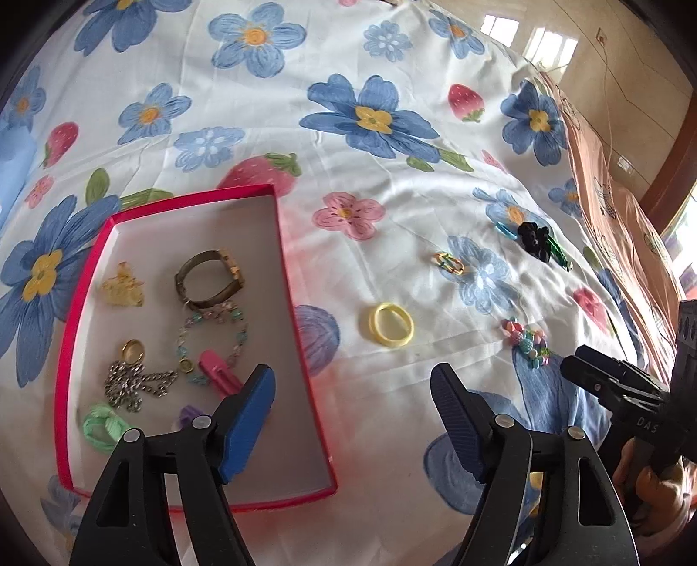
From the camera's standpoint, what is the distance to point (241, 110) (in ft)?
1.19

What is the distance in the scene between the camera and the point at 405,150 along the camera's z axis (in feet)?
1.41

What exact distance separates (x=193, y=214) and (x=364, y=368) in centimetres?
24.4

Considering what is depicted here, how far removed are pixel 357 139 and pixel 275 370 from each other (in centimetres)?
40.3

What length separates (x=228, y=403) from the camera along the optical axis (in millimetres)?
82

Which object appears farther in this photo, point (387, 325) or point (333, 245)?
point (333, 245)

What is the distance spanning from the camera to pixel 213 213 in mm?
259

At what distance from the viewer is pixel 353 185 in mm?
323

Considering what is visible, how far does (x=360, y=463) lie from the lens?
0.15 meters

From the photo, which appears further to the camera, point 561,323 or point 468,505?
point 561,323

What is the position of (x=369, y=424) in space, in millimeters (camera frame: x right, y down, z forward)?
(10, 83, 164)

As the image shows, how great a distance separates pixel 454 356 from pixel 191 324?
215 millimetres

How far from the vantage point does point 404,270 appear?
0.857ft

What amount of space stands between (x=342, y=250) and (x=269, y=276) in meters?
0.08

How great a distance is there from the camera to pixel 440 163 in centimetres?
43.2

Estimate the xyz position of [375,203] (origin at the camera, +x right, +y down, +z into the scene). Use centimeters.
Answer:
(2.7, -11.3, 31.1)

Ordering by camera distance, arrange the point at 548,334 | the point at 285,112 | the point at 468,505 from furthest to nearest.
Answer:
the point at 285,112, the point at 548,334, the point at 468,505
